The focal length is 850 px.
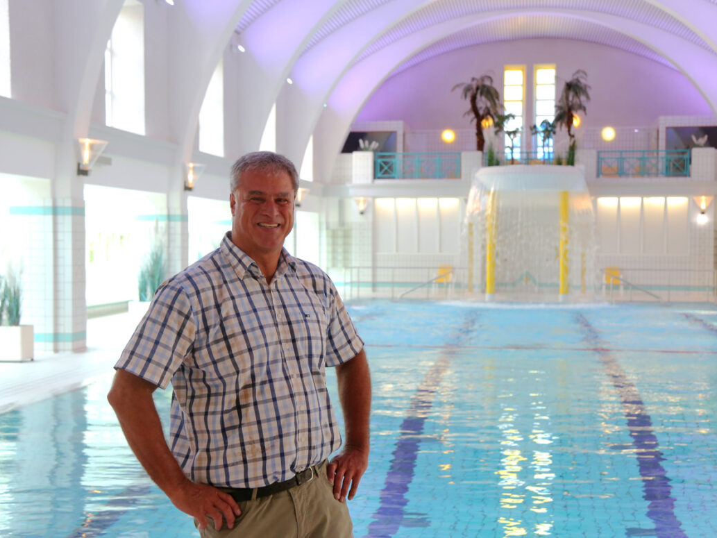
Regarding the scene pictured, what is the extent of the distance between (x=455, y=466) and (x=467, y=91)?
19.8m

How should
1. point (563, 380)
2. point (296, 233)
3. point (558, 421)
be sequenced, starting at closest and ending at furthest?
point (558, 421), point (563, 380), point (296, 233)

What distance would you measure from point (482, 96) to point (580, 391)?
16.6m

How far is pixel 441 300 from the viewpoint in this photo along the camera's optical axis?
755 inches

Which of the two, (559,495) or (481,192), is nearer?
(559,495)

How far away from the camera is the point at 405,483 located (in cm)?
503

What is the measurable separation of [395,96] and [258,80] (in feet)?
33.3

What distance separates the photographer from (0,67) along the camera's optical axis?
377 inches

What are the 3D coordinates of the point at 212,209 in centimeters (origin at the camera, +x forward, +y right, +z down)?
(1851, -317, -129)

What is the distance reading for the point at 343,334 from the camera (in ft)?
7.64

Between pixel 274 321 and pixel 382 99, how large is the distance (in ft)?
83.2

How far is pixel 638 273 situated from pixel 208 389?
72.7ft

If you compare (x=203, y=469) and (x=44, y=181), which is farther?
(x=44, y=181)

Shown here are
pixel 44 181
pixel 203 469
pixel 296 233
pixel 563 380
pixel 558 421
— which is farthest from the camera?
pixel 296 233

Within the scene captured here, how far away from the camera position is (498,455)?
5.63 meters

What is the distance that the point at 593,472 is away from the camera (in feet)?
17.1

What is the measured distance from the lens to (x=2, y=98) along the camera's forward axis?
9.11 m

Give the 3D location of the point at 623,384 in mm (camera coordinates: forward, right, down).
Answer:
(8369, 2607, 1140)

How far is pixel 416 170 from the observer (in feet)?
81.4

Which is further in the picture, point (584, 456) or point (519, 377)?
point (519, 377)

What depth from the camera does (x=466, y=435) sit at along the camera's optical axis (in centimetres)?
624

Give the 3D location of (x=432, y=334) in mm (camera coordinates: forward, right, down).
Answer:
(12827, 1107, 982)

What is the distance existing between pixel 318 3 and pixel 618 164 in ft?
35.8
